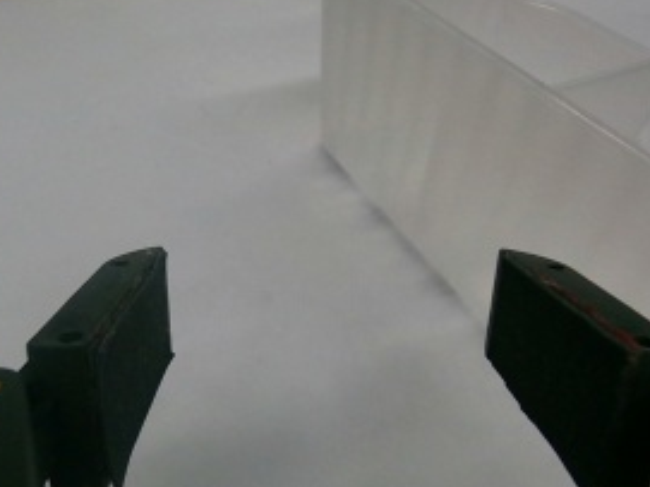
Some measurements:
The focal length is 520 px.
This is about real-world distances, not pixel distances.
How distant is the spot at pixel 128,425 from the spot at pixel 348,286?
5.4 inches
Which has the larger distance to the camera, the spot at pixel 173,121 or the spot at pixel 173,401?
The spot at pixel 173,121 is the farther one.
Estimate how far from the lens the spot at pixel 178,435 is.
6.2 inches or so.
